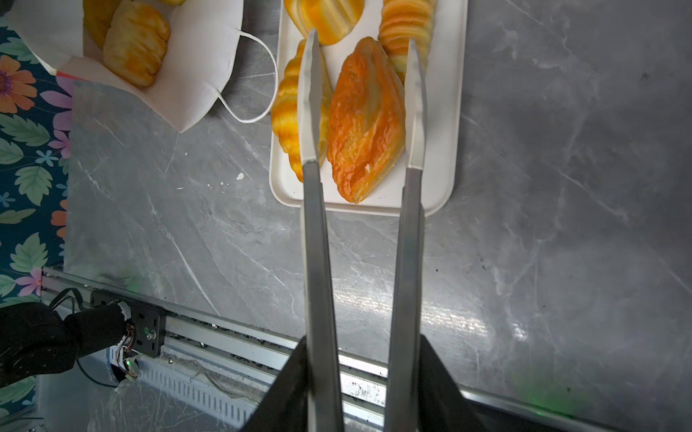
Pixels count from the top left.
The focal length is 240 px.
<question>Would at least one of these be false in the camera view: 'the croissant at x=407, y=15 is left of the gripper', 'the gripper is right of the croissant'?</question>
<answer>Yes.</answer>
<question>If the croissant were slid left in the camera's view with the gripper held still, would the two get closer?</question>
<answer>Yes.</answer>
